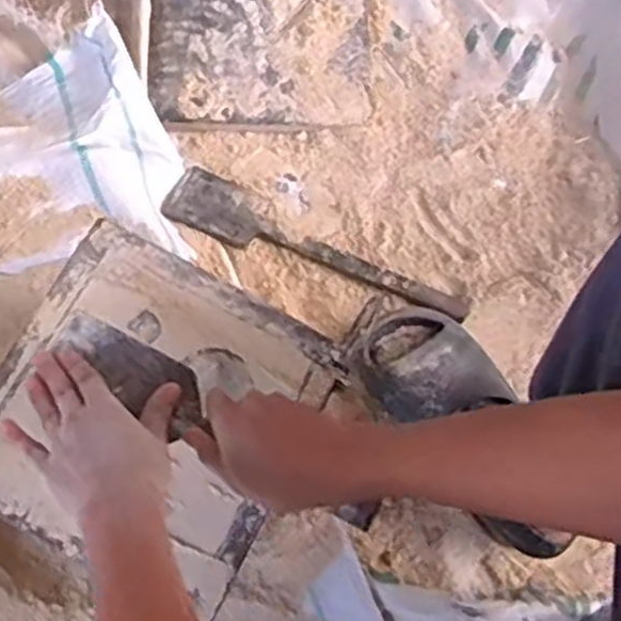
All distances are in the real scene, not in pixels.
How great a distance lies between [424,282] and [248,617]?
361mm

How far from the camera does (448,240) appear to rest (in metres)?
0.839

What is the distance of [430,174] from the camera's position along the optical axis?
85.5 cm

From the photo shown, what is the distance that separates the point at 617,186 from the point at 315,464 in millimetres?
540

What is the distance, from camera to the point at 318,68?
0.869 meters

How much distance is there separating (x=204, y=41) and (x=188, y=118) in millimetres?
101

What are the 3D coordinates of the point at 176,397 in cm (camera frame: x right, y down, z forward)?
(-9.7, 6.2, 57.1)

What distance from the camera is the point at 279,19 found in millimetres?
882

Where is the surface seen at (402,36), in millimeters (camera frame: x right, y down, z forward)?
(107, -320, 905)

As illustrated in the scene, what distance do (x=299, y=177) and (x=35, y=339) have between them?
1.111 ft

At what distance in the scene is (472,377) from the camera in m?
0.735

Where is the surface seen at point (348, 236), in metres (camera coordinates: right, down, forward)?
(0.039, -0.079, 0.830)

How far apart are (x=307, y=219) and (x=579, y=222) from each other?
11.26 inches

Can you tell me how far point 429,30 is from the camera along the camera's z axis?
2.973ft

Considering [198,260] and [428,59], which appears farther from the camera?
[428,59]

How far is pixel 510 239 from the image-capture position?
844mm

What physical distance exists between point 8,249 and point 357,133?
386 mm

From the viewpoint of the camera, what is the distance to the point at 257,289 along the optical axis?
801 millimetres

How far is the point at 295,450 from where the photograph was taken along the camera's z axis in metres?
0.489

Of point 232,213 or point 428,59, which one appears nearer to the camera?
point 232,213
